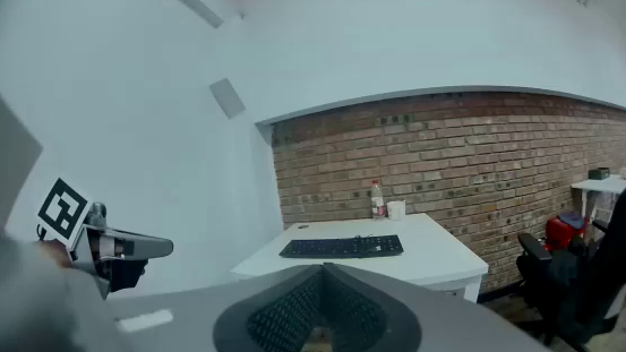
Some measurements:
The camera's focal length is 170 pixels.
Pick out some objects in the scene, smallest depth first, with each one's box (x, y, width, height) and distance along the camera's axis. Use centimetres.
black keyboard: [280, 235, 123, 24]; 55.9 cm
white cup: [387, 201, 18, 20]; 86.0 cm
clear plastic bottle: [370, 180, 16, 40]; 88.3 cm

